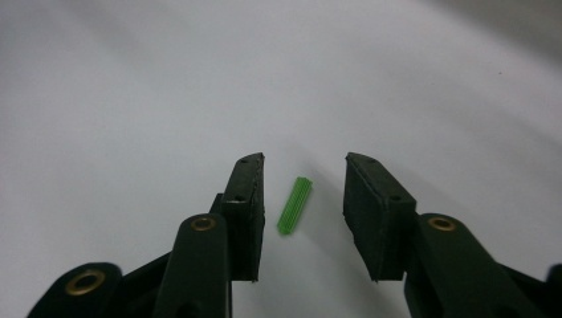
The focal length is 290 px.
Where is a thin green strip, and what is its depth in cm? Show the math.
Pixel: (302, 183)
Edge pixels: (283, 233), (305, 178)
Size in pixels = sqrt((305 - 283)**2 + (233 - 178)**2) = 59 px
True size ~ 2.5 cm
Distance = focal length * true size / size in pixels = 290 * 2.5 / 59 = 12.3 cm
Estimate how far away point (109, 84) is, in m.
0.161
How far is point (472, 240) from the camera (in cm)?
6.2
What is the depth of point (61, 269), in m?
0.123
